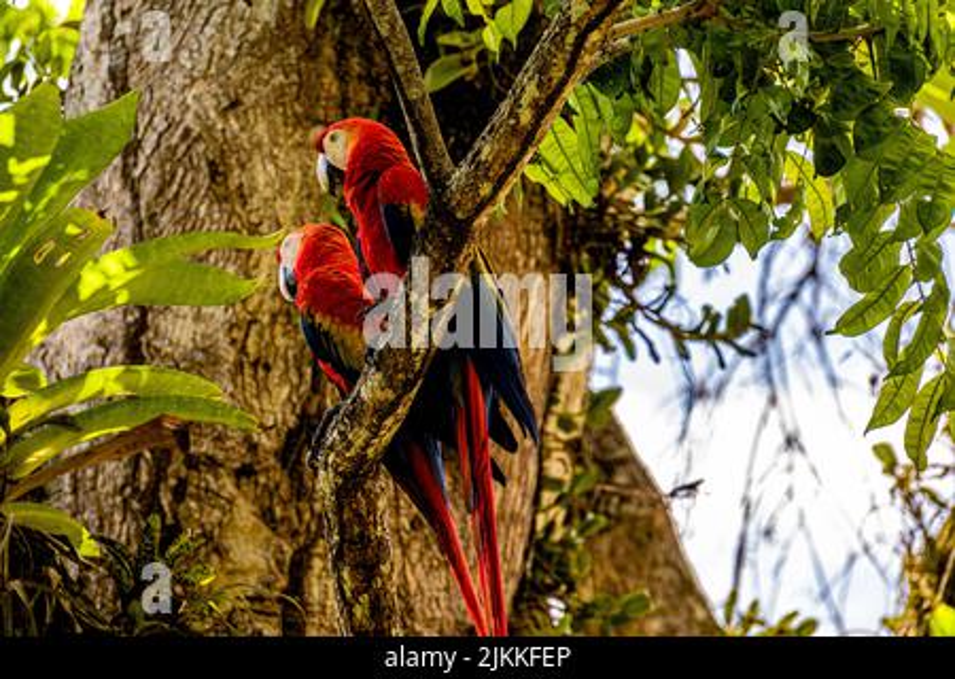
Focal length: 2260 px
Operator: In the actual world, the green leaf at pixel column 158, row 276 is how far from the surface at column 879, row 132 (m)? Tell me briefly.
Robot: About 1.06 m apart.
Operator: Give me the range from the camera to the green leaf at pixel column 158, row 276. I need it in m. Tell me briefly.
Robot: Roughly 3.19 m from the viewpoint.
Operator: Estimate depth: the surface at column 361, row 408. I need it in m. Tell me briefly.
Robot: 2.91 m from the camera.
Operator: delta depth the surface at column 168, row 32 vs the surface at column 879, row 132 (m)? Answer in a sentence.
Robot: It's 1.08 m deeper.
